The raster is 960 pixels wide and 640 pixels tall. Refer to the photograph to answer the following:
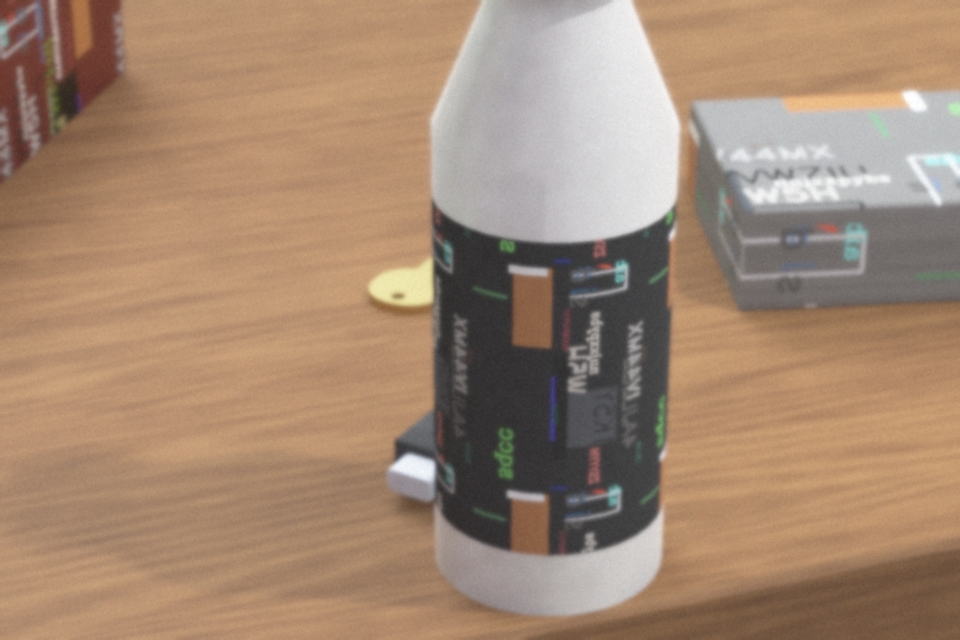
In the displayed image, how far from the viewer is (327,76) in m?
0.77

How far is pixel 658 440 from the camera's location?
0.49 m

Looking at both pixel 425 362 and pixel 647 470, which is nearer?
pixel 647 470

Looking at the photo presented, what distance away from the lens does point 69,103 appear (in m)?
0.73

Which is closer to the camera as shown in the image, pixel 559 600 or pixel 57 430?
pixel 559 600

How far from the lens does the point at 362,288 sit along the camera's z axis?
2.067 feet

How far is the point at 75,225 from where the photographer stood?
66.5 centimetres

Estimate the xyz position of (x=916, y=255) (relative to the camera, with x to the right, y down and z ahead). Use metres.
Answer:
(0.113, -0.017, 0.615)

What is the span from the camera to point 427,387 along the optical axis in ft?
1.91

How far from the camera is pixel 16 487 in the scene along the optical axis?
0.54m

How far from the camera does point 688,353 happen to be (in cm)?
59.8

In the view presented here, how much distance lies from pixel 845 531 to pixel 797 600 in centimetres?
2.2

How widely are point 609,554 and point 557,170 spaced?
8.9cm

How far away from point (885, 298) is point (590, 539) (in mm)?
164

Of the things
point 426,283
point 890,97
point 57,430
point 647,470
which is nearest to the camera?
point 647,470

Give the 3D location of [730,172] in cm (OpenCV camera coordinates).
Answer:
(6.6, -3.9, 62.5)

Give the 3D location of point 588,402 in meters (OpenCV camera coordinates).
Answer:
(0.022, 0.016, 0.472)

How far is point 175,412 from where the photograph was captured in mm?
571

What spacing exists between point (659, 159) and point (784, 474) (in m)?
0.12

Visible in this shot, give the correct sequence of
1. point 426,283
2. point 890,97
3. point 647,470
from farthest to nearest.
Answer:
1. point 890,97
2. point 426,283
3. point 647,470

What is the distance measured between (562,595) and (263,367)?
0.426 ft

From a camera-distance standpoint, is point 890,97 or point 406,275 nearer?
point 406,275

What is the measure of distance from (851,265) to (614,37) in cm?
18.3
